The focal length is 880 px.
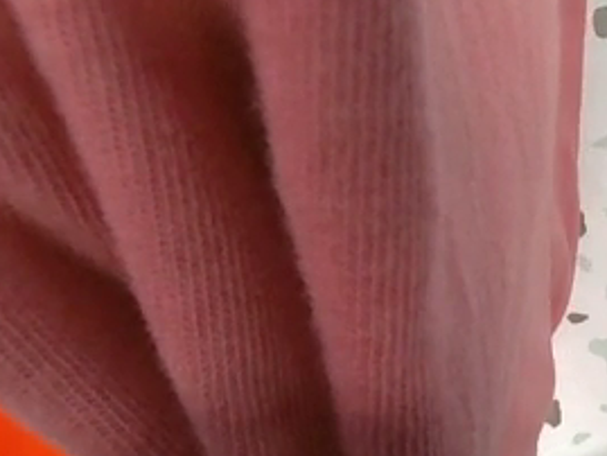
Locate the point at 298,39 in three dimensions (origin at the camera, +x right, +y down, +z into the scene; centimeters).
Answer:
(0.0, -1.4, 6.7)

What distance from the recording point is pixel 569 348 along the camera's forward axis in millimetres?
360

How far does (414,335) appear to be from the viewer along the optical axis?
0.226 ft

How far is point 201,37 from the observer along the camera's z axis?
0.073 m

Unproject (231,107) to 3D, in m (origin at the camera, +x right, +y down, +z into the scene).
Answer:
(-0.005, -0.010, 0.073)

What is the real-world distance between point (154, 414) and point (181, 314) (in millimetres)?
10

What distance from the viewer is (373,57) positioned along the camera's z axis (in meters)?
0.066

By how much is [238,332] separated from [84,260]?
0.053ft

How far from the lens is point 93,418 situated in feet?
0.254

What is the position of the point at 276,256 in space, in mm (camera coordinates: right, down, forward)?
(-2, 2, 72)

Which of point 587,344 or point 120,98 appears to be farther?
point 587,344

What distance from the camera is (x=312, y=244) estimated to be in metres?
0.069

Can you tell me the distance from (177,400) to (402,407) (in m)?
0.020

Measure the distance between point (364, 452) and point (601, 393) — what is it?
32.0 cm

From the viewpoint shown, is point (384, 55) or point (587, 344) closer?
point (384, 55)

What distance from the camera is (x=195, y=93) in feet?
0.239

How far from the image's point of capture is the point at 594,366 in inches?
14.15

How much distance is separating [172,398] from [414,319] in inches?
0.89

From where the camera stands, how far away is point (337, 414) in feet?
0.235
